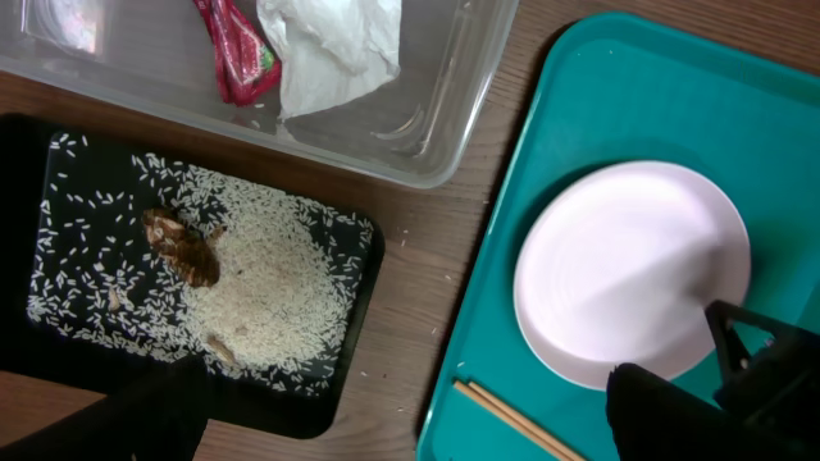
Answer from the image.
* **axial distance tip to the white napkin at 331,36:** 0.220 m.
* **left/right shift for the black tray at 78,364:** 0.268 m to the left.
* **TCP to the brown scrap at 186,251 along tool axis:** 0.196 m.
* **estimated depth of the black tray:** 0.333 m.
* **fingertip centering move for the red wrapper:** 0.108 m to the left, then 0.048 m up.
* **the brown scrap at 186,251 left-right relation to gripper:** Left.
* **horizontal and vertical gripper correction for the white napkin:** 0.051 m to the left, then 0.068 m up.
